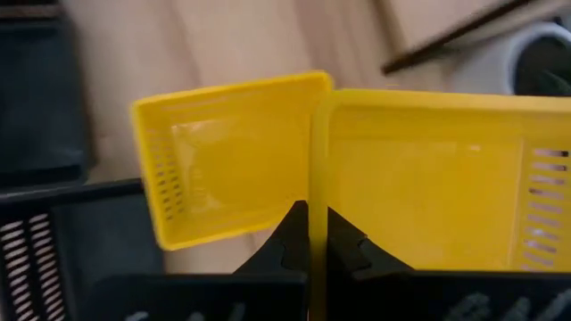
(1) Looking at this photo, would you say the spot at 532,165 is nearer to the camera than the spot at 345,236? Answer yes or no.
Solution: no
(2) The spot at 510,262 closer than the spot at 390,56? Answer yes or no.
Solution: yes
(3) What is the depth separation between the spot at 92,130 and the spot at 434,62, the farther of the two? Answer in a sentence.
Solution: The gap is 0.062 metres.
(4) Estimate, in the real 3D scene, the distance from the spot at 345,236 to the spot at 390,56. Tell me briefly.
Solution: ~0.286 metres
